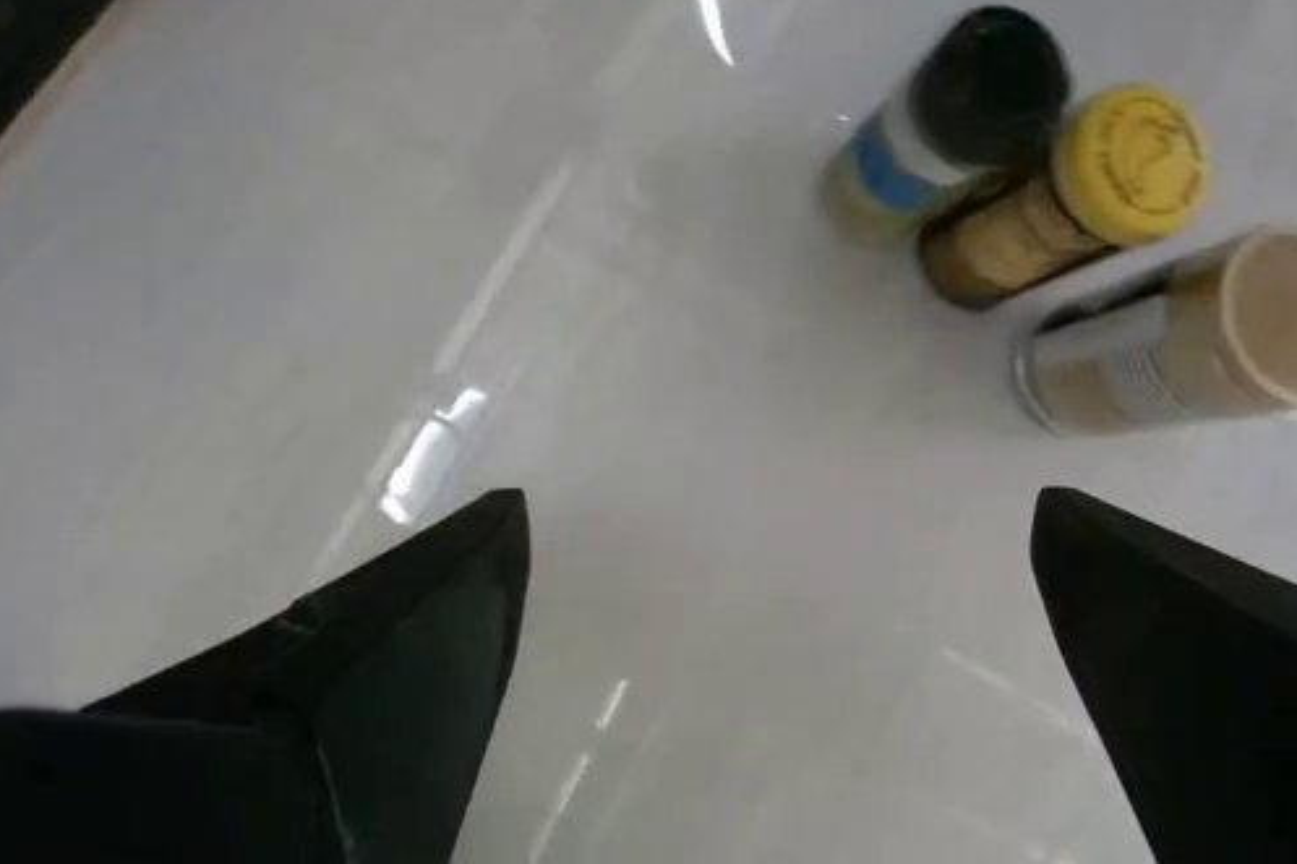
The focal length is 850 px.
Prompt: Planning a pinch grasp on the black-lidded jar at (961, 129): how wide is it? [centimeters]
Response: 4.0 centimeters

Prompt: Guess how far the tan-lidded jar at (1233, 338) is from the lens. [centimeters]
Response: 25.3 centimeters

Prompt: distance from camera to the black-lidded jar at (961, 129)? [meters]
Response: 0.255 meters

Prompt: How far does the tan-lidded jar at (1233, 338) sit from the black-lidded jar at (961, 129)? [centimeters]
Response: 10.3 centimeters

